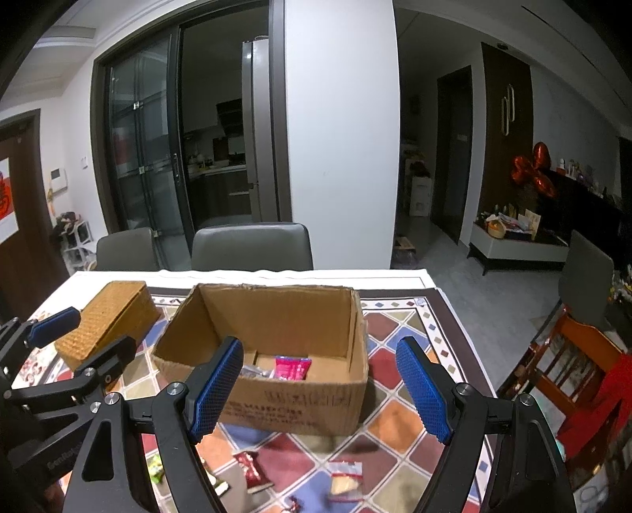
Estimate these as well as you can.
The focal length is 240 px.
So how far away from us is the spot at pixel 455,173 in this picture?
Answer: 2.46 m.
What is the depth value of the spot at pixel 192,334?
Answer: 0.31 m.
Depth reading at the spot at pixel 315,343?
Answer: 0.37 m.
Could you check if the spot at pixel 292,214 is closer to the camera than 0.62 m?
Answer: No.
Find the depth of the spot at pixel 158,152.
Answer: 1.25 m.
